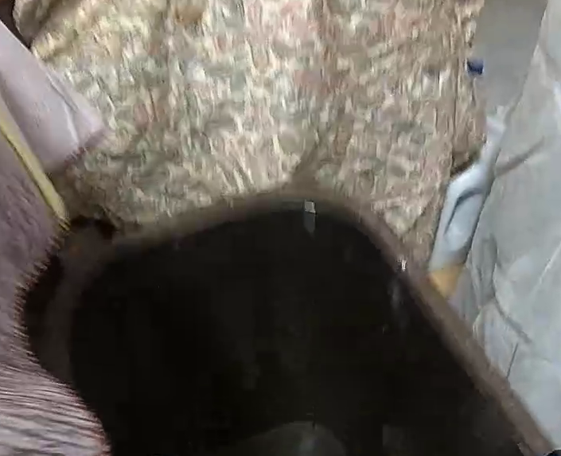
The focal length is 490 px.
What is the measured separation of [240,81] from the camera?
0.551 meters

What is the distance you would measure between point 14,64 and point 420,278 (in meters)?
0.248

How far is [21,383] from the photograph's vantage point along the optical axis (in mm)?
107

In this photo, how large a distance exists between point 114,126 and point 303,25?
239 millimetres

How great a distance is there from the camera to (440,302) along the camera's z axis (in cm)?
24.9

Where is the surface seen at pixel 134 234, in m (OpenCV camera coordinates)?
(-0.092, 0.001, 0.299)

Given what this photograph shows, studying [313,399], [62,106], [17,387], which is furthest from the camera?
[313,399]

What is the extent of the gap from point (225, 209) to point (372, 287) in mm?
105

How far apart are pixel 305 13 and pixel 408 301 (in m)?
0.360

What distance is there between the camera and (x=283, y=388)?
1.414ft

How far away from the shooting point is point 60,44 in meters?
0.494

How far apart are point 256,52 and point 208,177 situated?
17.9cm

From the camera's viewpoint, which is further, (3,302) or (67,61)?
(67,61)

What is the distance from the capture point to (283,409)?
1.484ft

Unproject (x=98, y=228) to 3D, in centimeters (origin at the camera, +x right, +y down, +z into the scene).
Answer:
(-24.9, -0.7, 63.6)

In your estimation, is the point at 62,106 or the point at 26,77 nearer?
the point at 26,77

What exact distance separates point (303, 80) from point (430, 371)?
0.381 meters

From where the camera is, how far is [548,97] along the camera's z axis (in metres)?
0.363

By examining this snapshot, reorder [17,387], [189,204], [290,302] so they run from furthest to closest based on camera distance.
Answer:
1. [189,204]
2. [290,302]
3. [17,387]

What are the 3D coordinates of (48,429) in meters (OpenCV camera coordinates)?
(-0.055, 0.042, 0.096)

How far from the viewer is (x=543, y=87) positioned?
37.4cm

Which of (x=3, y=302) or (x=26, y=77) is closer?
(x=3, y=302)

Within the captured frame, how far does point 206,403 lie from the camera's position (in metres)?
0.405
